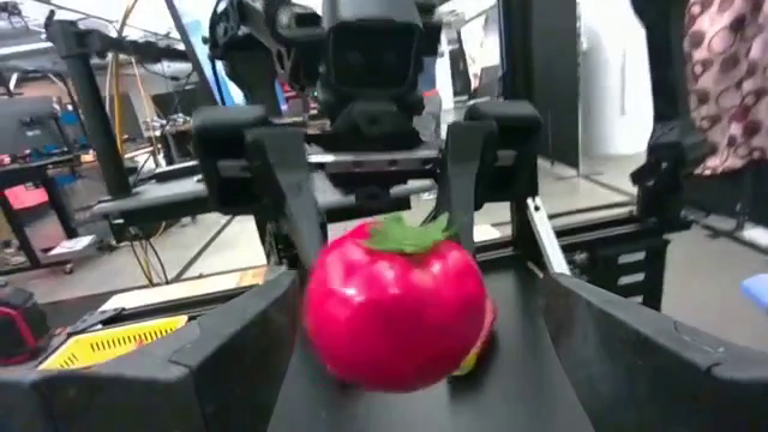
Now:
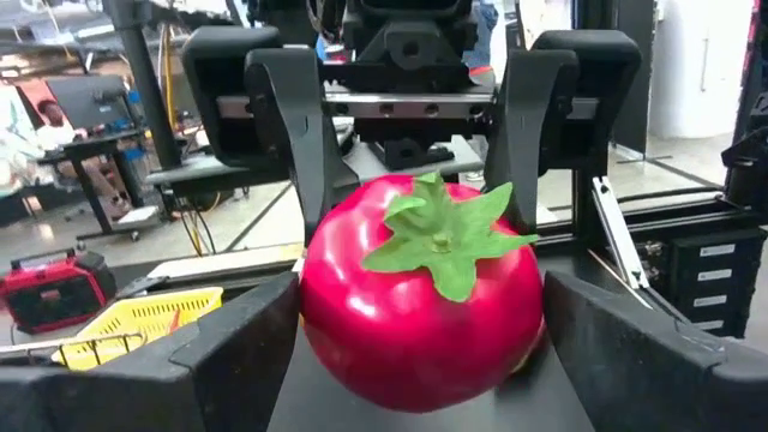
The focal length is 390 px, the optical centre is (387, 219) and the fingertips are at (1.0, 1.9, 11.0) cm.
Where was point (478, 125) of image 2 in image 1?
[428, 172]
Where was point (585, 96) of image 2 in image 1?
[507, 149]
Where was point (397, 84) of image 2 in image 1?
[363, 143]
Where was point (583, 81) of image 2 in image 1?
[504, 137]
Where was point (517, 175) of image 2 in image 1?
[457, 213]
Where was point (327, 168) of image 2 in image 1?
[316, 216]
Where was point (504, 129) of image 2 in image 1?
[447, 178]
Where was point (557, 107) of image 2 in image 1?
[486, 160]
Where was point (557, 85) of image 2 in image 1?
[484, 146]
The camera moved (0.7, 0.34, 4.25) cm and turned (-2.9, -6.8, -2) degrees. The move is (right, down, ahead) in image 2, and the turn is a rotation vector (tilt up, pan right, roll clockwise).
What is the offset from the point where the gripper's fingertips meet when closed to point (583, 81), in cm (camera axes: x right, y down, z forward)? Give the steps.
Same point in image 1: (504, 137)
Lens distortion: small
Without the rotation = (504, 137) rotated by (2.9, 6.8, 2) degrees = (562, 117)
Disparity in y = 117 - 81 = 36 px
Pixels from centre = 117 - 219 = -102 px
Depth = (focal length × move down - pixels from centre × move ahead) / disparity = (390 × 0.34 - (-102) × 4.25) / 36 = (132.6 - (-433.5)) / 36 = 566.1 / 36 = 15.7 cm
Right of the camera = (x - centre x) × depth / focal length = (583 - 387) × 15.7 / 390 = 7.9 cm
Down from the camera = (y - centre y) × depth / focal length = (81 - 219) × 15.7 / 390 = -5.6 cm
Offset = (right, down, depth) - fingertips = (7.9, -5.6, 15.7) - (1.0, 1.9, 11.0) = (6.9, -7.5, 4.7) cm
Between the fingers? no
